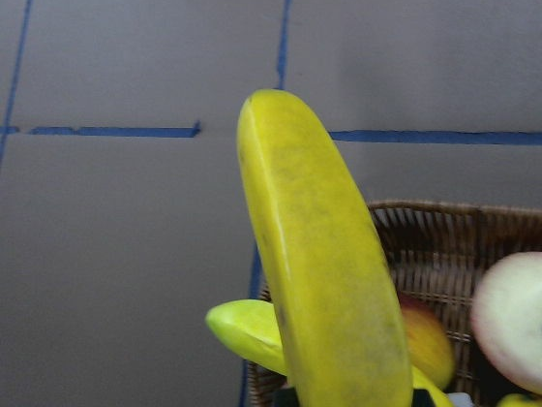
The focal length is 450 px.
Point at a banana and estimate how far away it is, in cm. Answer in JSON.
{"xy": [244, 325], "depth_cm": 28.4}
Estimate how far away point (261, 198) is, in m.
0.138
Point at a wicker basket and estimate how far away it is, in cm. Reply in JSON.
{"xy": [439, 246], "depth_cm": 32.6}
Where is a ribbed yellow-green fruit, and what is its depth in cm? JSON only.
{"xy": [341, 325], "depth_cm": 12.0}
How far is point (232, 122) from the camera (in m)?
0.435
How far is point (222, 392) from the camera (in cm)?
39.2
